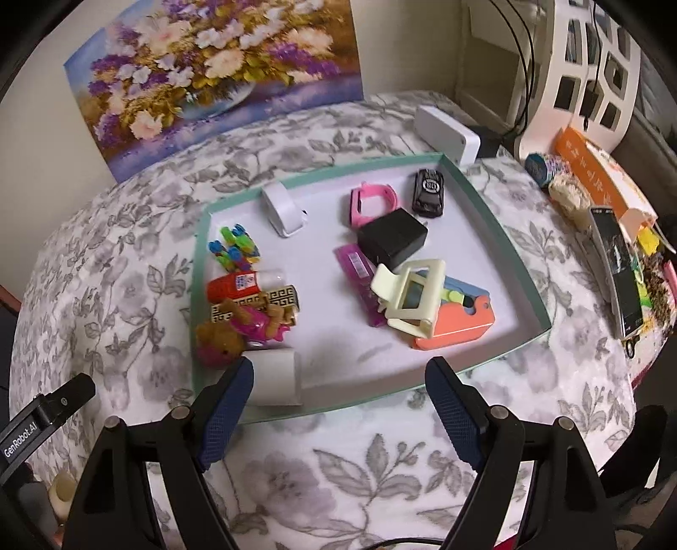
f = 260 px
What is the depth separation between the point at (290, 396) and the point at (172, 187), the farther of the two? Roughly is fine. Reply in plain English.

My estimate is 158 mm.

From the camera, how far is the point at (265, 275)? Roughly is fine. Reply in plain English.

219 mm, roughly.

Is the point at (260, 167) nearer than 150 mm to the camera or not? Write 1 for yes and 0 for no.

0

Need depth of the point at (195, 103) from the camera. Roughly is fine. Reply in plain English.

It's roughly 343 mm from the lens.

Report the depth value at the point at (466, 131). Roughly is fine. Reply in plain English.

Roughly 258 mm.

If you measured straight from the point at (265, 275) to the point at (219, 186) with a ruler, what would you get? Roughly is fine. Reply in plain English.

Roughly 197 mm in a straight line.

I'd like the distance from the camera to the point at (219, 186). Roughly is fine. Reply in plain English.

I'd estimate 320 mm.

